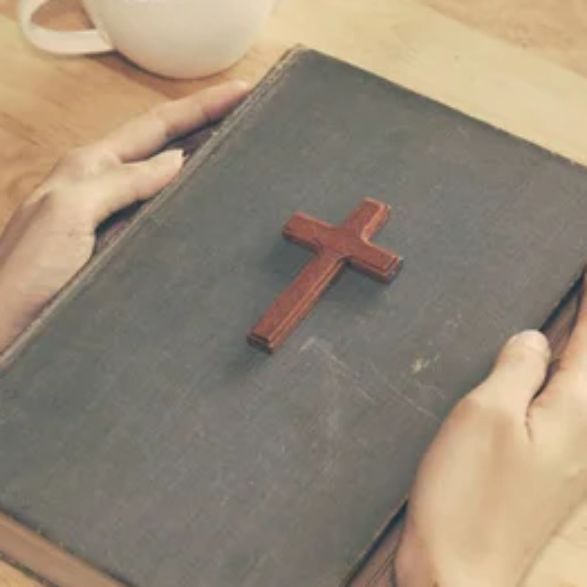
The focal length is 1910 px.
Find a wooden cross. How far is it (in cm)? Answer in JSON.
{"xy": [325, 267], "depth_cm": 77.6}
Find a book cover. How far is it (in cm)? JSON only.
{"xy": [240, 424], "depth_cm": 75.1}
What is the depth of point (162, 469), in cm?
74.4
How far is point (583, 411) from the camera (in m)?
0.757
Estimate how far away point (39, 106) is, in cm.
91.5
